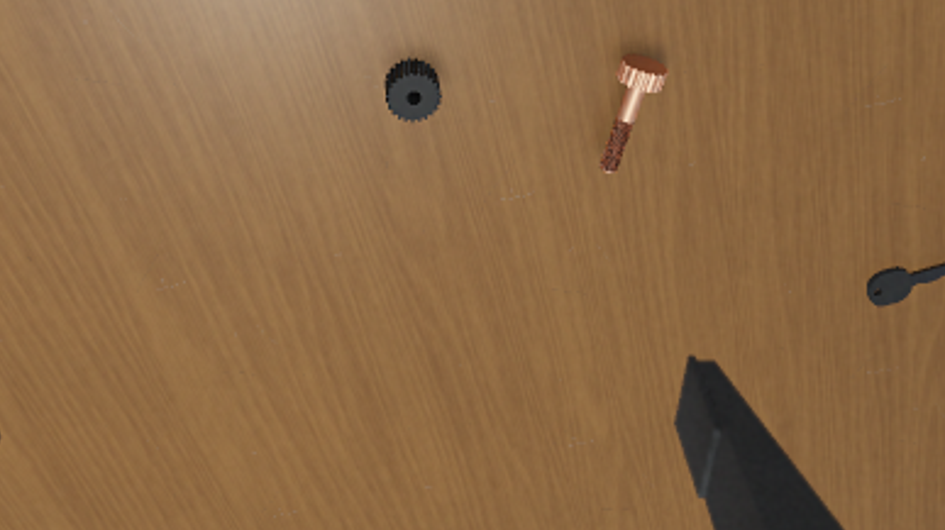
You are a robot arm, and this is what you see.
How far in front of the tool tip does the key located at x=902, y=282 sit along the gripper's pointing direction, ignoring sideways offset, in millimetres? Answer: Roughly 252 mm.
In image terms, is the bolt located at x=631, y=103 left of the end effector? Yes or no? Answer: No.
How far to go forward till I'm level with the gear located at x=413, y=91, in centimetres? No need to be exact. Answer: Roughly 24 cm.
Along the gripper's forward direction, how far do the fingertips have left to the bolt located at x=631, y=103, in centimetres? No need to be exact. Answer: Roughly 24 cm.
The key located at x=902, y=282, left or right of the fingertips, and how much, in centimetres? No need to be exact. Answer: Right: 25 cm.
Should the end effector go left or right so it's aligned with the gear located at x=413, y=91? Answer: Right.
